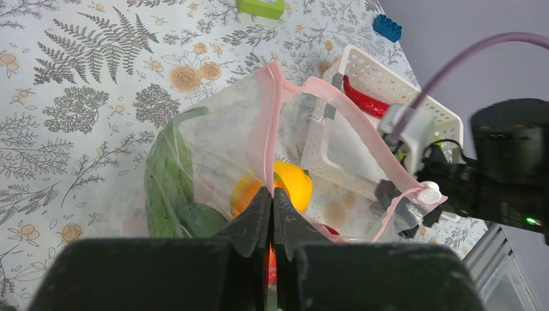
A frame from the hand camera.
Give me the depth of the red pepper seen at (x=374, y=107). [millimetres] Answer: about 523 mm
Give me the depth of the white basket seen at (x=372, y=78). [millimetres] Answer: about 488 mm
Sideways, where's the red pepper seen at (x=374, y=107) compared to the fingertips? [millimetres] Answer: right: 188 mm
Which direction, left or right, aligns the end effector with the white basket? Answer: right
